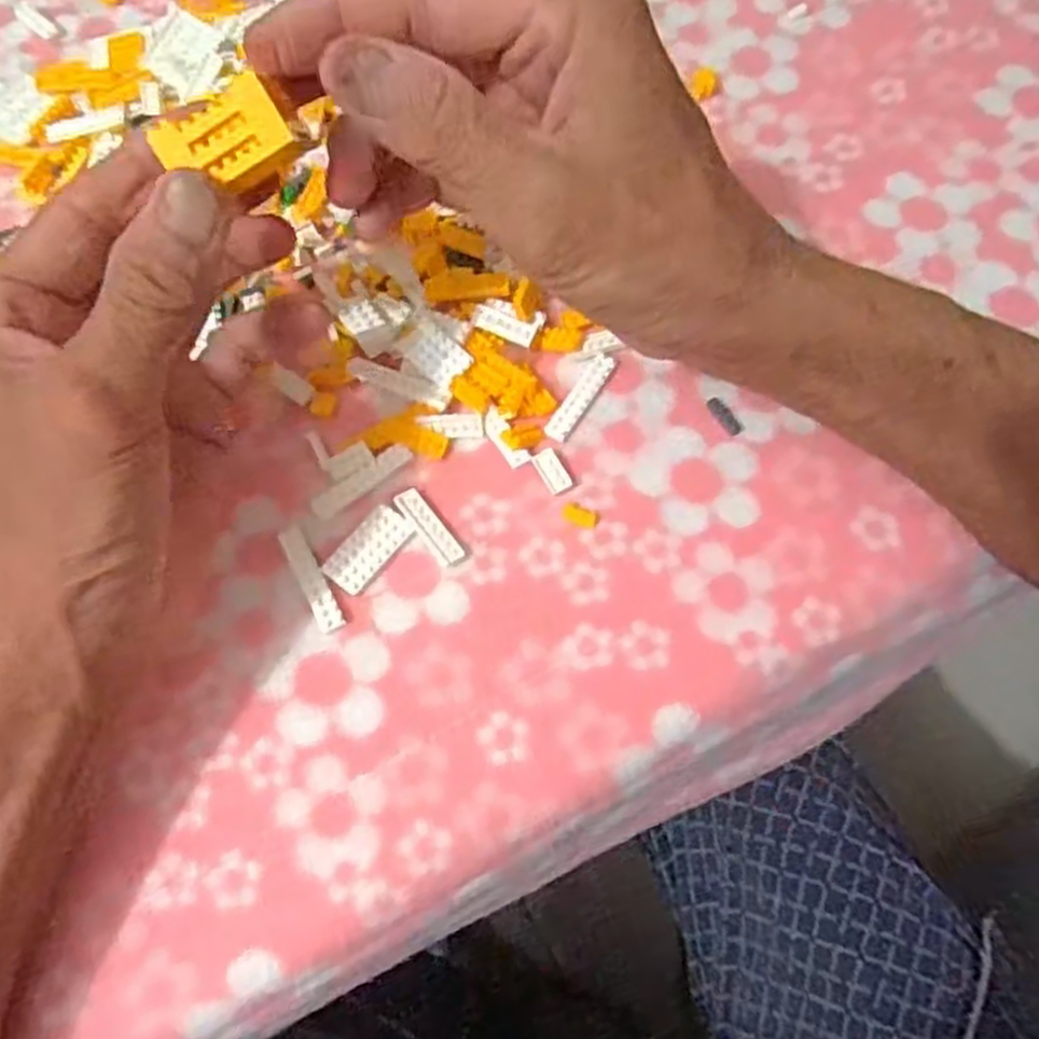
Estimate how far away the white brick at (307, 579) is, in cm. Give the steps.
Opposite edges: (287, 528), (335, 631)
Real size ~ 3.9 cm
Size in the image = sqrt((335 - 287)**2 + (631 - 528)**2) = 114 px
Focal length ~ 860 px
Depth = focal length * real size / size in the image = 860 * 3.9 / 114 = 29.4 cm
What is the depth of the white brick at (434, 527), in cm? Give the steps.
Opposite edges: (402, 491), (459, 564)
Real size ~ 3.2 cm
Size in the image = sqrt((459 - 402)**2 + (564 - 491)**2) = 93 px
Depth = focal length * real size / size in the image = 860 * 3.2 / 93 = 29.6 cm
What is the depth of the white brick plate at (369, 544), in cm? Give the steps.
Opposite edges: (401, 514), (336, 585)
Real size ~ 3.3 cm
Size in the image = sqrt((401 - 336)**2 + (585 - 514)**2) = 96 px
Depth = focal length * real size / size in the image = 860 * 3.3 / 96 = 29.6 cm
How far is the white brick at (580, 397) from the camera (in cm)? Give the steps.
Opposite edges: (607, 353), (552, 441)
Real size ~ 3.8 cm
Size in the image = sqrt((607 - 552)**2 + (441 - 353)**2) = 104 px
Depth = focal length * real size / size in the image = 860 * 3.8 / 104 = 31.4 cm
